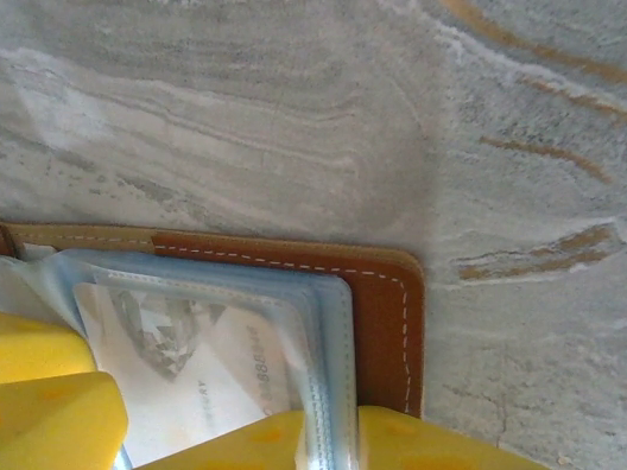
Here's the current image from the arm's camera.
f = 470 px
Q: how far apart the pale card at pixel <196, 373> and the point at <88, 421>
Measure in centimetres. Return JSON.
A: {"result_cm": 2}
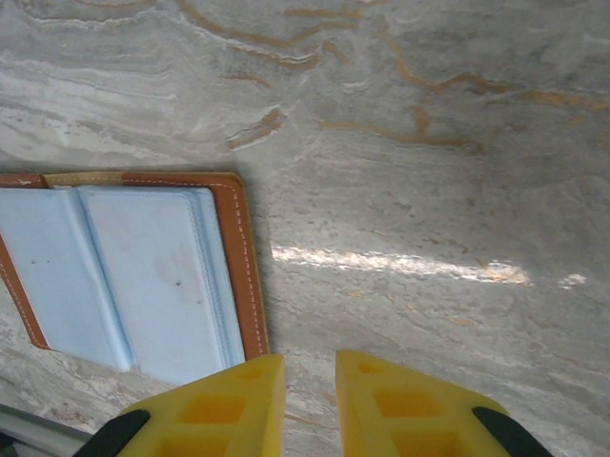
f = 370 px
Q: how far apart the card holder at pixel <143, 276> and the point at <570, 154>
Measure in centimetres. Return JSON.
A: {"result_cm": 15}
